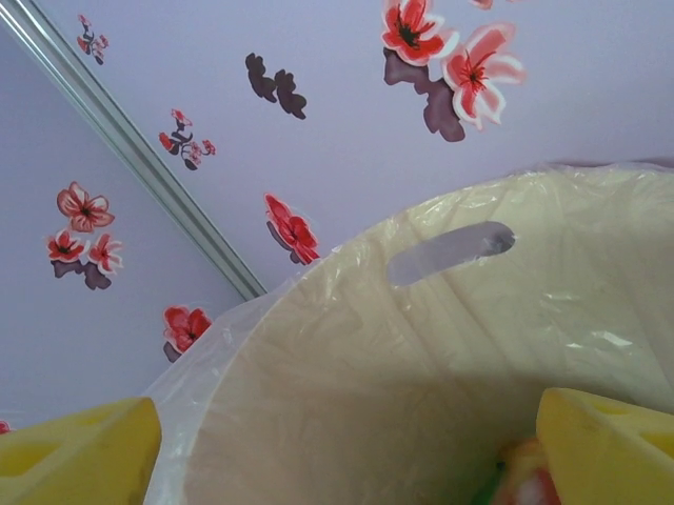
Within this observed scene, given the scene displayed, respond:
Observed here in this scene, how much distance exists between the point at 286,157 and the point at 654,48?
0.291 m

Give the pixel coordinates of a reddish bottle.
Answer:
(523, 476)

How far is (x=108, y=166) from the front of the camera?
1.841 ft

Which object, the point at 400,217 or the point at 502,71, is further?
the point at 400,217

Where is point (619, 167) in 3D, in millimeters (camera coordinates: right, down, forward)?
(139, -43, 202)

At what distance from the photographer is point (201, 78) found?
393mm

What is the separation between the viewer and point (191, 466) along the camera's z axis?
0.616 feet

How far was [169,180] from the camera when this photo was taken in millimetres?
589

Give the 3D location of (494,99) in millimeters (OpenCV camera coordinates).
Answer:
(90, -90, 238)

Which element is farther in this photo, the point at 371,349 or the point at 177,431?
the point at 371,349

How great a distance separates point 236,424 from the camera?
0.220 m

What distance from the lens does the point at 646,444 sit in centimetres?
6.5

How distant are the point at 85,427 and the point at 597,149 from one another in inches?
10.02

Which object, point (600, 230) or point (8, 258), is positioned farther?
point (8, 258)

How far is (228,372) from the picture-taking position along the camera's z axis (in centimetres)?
23.0

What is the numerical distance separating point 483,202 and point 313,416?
0.575ft

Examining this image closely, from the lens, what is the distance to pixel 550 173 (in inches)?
8.79

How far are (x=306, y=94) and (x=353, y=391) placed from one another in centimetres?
23.1
